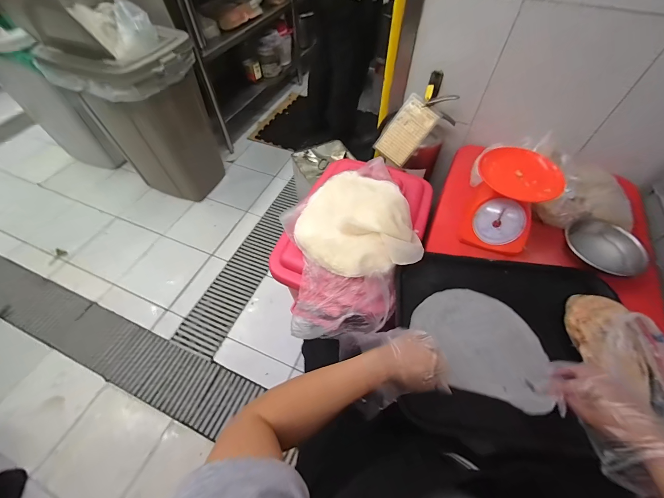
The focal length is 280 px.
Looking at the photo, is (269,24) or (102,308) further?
(269,24)

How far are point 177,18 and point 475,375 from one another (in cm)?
157.5

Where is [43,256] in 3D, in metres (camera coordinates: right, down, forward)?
(-1.349, 0.035, 1.321)

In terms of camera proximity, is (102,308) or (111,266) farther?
(111,266)

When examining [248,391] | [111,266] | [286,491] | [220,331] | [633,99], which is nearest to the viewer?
[286,491]

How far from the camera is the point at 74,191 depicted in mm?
1555

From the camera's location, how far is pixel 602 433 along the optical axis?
373 mm

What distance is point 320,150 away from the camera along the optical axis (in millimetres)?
1210

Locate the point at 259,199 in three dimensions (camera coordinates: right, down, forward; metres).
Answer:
(-0.394, -0.268, 1.529)

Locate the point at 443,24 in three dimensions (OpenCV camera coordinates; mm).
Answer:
(281, -564, 712)

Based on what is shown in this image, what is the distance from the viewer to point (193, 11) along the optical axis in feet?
4.24

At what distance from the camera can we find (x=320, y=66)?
4.725 ft

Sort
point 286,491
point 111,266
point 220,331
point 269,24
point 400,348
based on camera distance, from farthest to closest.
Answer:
point 269,24, point 111,266, point 220,331, point 400,348, point 286,491

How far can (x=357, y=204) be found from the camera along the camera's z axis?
62.9 centimetres

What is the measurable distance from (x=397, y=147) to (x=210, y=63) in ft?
4.26

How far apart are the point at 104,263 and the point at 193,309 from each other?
0.56 metres

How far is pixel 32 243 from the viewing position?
136.3cm

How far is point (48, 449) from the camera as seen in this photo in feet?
3.00

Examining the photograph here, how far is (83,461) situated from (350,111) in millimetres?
1753

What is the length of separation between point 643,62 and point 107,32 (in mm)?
1586

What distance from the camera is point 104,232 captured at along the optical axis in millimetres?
1421

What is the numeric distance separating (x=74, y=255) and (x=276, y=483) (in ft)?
5.38

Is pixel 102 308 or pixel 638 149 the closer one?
pixel 638 149
